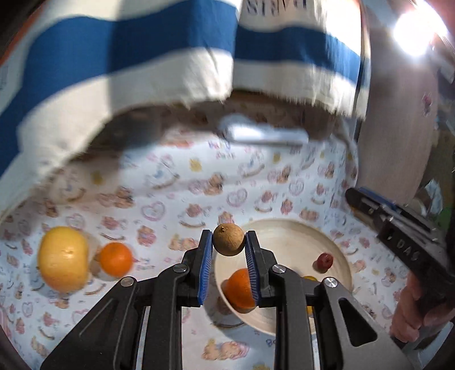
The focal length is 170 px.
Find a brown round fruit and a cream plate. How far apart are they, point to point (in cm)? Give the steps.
Brown round fruit: pixel (228, 240), depth ≈ 11.2 cm
Cream plate: pixel (338, 256), depth ≈ 21.5 cm
Difference in the image plane ≈ 18.6 cm
Depth difference = 21.5 − 11.2 = 10.3 cm
Total distance = √(difference in the image plane² + depth difference²) = √(18.6² + 10.3²) = 21.3 cm
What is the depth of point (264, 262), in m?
0.09
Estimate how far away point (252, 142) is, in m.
0.24
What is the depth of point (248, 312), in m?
0.16
